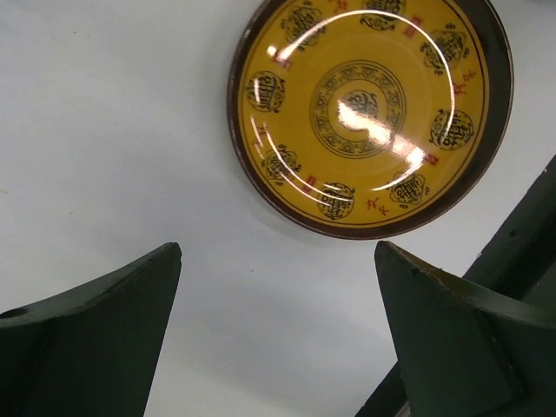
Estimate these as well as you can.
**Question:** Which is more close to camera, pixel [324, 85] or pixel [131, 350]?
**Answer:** pixel [131, 350]

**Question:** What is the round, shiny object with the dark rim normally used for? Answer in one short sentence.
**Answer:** It is normally used for holding or serving food.

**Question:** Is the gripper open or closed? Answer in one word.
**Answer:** Open

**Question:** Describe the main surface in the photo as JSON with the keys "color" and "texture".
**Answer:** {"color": "white", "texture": "smooth"}

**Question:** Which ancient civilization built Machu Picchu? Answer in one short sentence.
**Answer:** Machu Picchu was built by the Inca.

